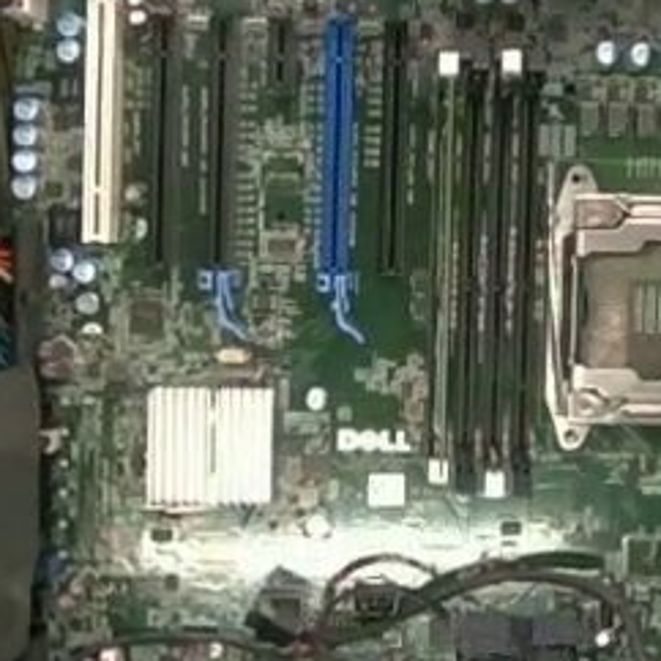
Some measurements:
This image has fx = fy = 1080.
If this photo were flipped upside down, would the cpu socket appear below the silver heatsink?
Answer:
Yes.
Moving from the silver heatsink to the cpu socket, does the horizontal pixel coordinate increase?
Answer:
Yes.
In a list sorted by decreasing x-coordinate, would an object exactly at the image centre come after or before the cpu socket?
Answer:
After.
